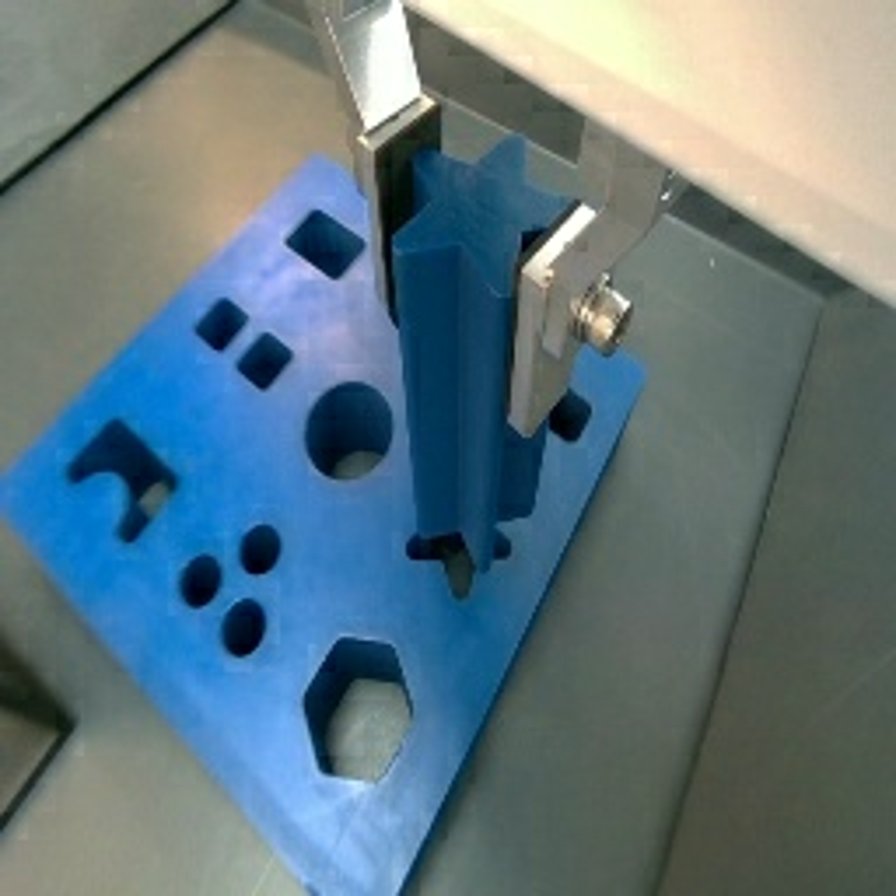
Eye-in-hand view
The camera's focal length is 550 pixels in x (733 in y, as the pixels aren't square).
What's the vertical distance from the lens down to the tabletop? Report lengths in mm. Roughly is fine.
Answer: 273 millimetres
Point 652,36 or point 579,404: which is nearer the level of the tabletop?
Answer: point 579,404
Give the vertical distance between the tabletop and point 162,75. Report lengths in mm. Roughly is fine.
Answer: 0 millimetres
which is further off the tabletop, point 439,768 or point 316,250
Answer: point 439,768
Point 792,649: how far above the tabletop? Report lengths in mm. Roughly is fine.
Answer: 30 millimetres
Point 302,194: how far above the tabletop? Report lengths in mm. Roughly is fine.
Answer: 51 millimetres
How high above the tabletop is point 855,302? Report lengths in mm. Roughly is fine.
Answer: 24 millimetres
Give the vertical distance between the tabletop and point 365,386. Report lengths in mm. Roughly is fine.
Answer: 50 millimetres
